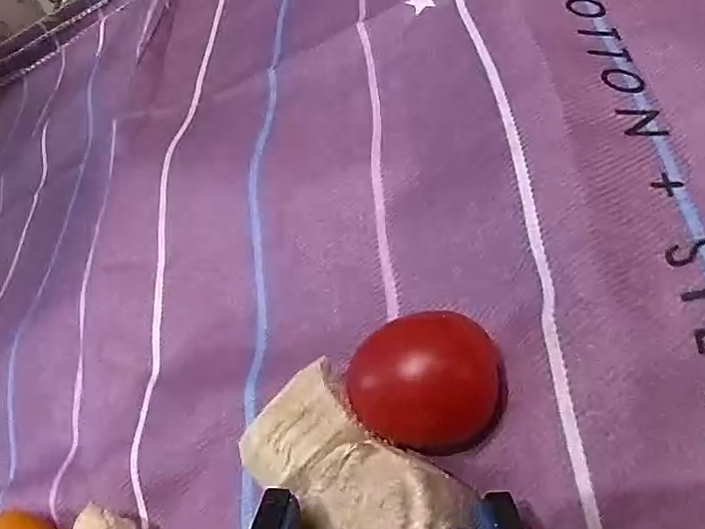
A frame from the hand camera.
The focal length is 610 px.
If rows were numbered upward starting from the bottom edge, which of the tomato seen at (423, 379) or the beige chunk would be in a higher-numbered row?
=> The tomato.
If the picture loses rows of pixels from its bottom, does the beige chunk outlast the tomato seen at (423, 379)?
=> No.
